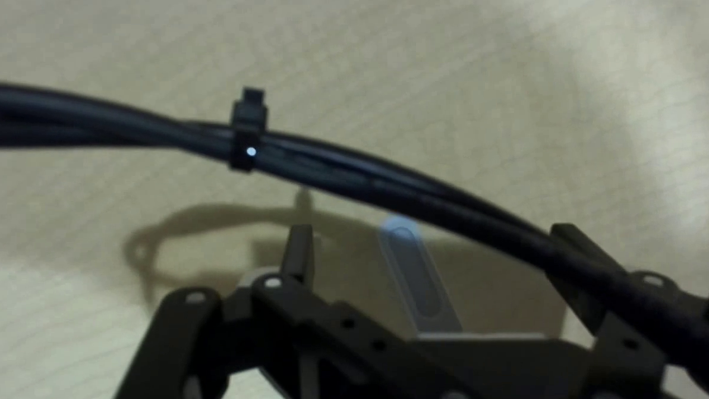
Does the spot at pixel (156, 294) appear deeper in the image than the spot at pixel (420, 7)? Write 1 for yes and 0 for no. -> 1
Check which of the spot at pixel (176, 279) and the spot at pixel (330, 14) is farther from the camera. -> spot at pixel (176, 279)
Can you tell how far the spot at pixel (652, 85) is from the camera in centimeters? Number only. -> 19.0
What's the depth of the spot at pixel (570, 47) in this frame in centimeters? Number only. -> 18.2
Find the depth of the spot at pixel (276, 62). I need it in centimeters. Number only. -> 17.5
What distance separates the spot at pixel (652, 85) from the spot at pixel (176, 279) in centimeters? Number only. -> 23.2
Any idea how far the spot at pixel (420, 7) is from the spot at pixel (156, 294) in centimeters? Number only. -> 17.6
